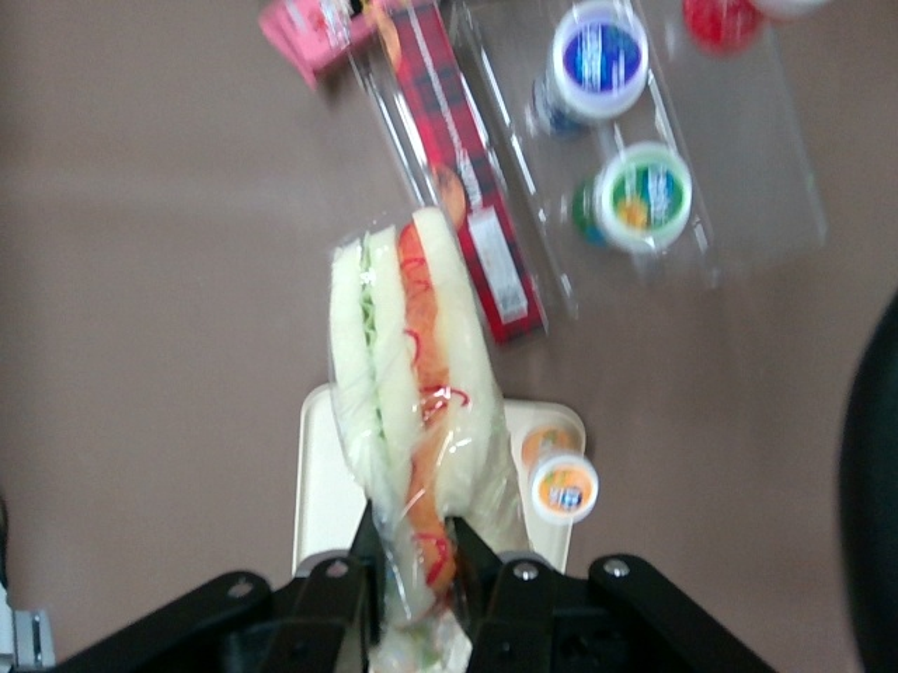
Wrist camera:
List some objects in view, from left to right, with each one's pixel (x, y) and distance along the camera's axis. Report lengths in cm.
1. pink package: [316, 37]; 39.1 cm
2. white tray: [330, 505]; 52.4 cm
3. red plaid snack box: [427, 70]; 35.4 cm
4. small bottle with orange lid: [563, 484]; 43.4 cm
5. bottle with blue lid: [598, 62]; 29.8 cm
6. clear plastic tray: [756, 202]; 47.9 cm

